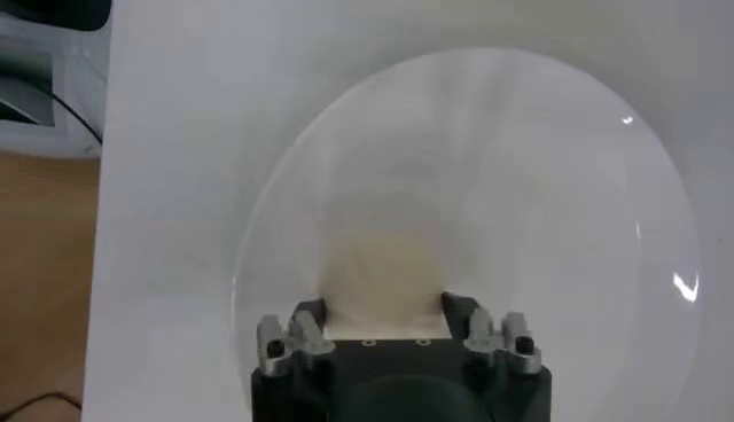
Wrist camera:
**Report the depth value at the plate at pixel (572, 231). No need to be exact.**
261 mm

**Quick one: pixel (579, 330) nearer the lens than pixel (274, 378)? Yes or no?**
No

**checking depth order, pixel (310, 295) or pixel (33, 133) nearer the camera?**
Pixel (310, 295)

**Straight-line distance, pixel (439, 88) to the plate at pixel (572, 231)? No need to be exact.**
135 mm

